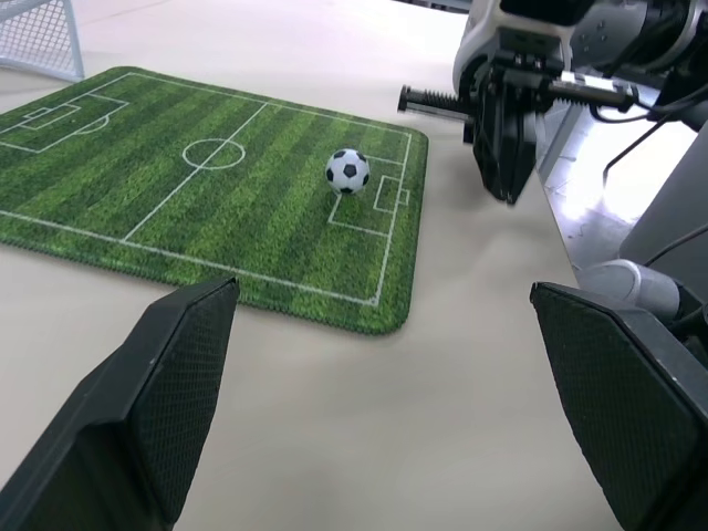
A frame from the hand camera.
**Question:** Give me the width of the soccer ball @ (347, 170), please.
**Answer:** Width-wise, the soccer ball @ (347, 170) comes in at 22 millimetres.

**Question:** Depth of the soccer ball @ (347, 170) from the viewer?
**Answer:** Seen from the camera, the soccer ball @ (347, 170) lies at a depth of 217 millimetres.

